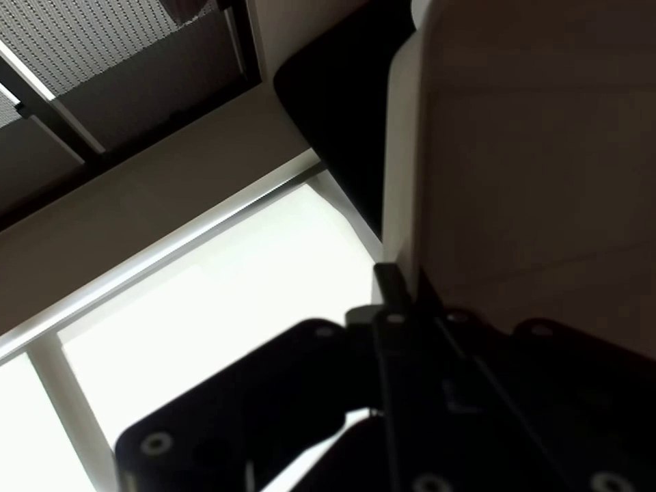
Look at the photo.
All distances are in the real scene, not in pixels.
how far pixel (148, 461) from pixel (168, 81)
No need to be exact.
approx 4 ft
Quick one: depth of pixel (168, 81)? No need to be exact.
The camera is 4 ft from pixel (168, 81).
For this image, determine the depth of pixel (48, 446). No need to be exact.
It's 4 ft away.
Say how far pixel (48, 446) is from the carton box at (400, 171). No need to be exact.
Roughly 4 ft.
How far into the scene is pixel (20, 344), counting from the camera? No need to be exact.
Roughly 4 ft from the viewpoint.
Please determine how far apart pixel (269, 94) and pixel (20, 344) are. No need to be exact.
Around 3 ft, point to point.
